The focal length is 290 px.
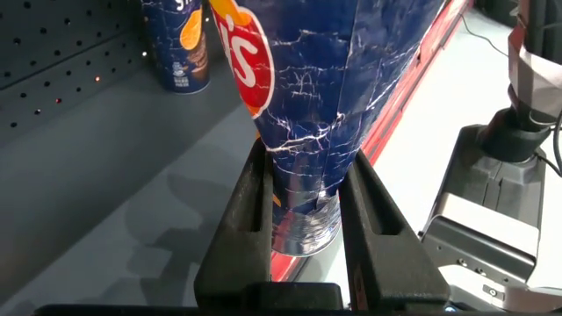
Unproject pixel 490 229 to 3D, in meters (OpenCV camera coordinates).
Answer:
(0.329, 0.107, 0.449)

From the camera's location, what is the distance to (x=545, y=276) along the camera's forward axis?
1.389ft

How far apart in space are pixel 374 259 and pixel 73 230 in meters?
0.283

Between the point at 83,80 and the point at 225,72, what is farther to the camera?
the point at 225,72

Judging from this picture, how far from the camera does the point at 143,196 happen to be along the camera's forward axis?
28.5 centimetres

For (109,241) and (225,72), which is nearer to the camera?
(109,241)

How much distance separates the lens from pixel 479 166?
1.727ft

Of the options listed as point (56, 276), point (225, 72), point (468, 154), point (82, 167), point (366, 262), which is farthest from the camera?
point (468, 154)

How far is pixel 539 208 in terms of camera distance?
1.569 ft

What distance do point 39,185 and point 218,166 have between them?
17.2cm

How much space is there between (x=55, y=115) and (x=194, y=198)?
0.198 metres

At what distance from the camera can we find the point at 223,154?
1.082 ft

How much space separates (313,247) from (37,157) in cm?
31.6

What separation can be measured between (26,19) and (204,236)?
0.263 metres

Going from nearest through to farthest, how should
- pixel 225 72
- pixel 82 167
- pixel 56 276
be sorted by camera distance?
pixel 56 276
pixel 82 167
pixel 225 72

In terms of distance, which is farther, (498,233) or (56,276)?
(498,233)

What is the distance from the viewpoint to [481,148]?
55.1 centimetres

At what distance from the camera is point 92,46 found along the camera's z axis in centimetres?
33.0

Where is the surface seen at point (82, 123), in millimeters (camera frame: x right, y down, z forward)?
(-229, -45, 328)

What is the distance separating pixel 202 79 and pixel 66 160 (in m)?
0.178

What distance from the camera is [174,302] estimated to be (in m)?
0.236

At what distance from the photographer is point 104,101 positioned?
351 mm

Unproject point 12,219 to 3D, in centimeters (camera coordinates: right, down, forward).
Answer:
(-24.1, 5.1, 25.4)
